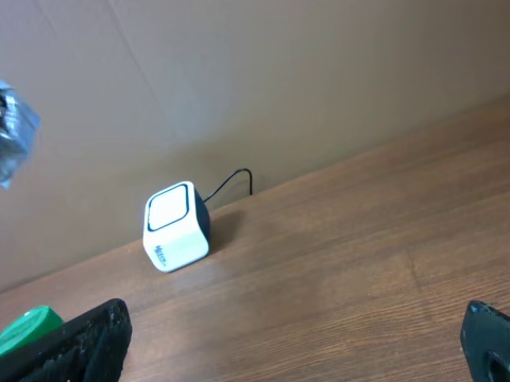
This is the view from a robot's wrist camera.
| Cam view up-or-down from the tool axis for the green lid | down |
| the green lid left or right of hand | left |
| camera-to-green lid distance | 37.1 cm |
